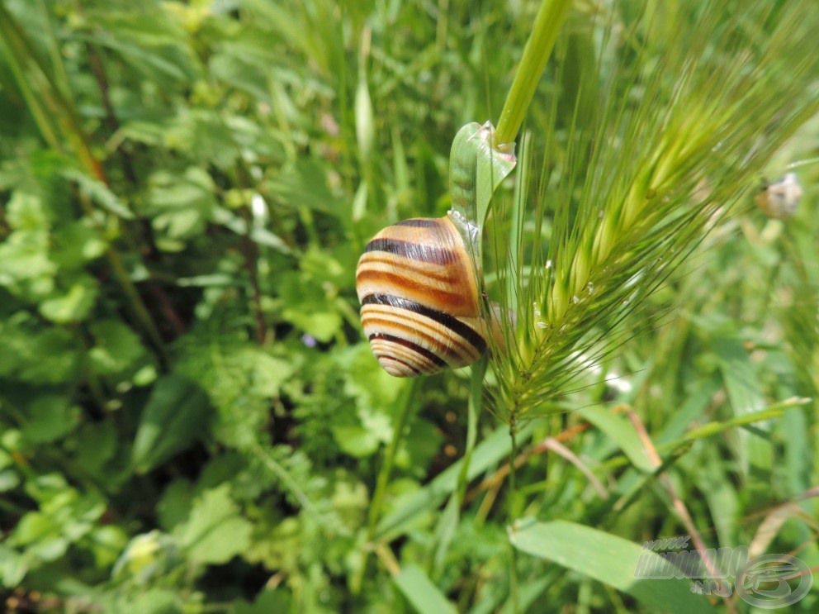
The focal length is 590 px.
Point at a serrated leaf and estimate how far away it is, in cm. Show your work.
Position in the image: (215, 528)
Endpoints: (206, 562), (226, 483)
Apparent size = √((226 - 206)² + (562 - 483)²) = 81 px
Actual size ≈ 1.6 cm
Distance from the camera = focal length × actual size / apparent size = 590 × 1.6 / 81 = 11.7 cm
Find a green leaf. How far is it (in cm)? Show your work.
Position in the image: (449, 480)
Endpoints: (375, 535), (530, 422)
Apparent size = √((530 - 375)² + (535 - 422)²) = 192 px
Actual size ≈ 3.5 cm
Distance from the camera = focal length × actual size / apparent size = 590 × 3.5 / 192 = 10.8 cm
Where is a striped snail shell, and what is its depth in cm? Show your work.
Position in the image: (422, 297)
Endpoints: (409, 220), (433, 372)
Apparent size = √((433 - 409)² + (372 - 220)²) = 154 px
Actual size ≈ 1.9 cm
Distance from the camera = focal length × actual size / apparent size = 590 × 1.9 / 154 = 7.3 cm
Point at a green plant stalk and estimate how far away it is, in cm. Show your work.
Position in the image: (385, 477)
Endpoints: (353, 592), (413, 379)
Apparent size = √((413 - 353)² + (592 - 379)²) = 221 px
Actual size ≈ 3.8 cm
Distance from the camera = focal length × actual size / apparent size = 590 × 3.8 / 221 = 10.1 cm
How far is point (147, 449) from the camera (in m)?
0.125
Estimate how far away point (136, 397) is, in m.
0.142
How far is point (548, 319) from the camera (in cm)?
6.4
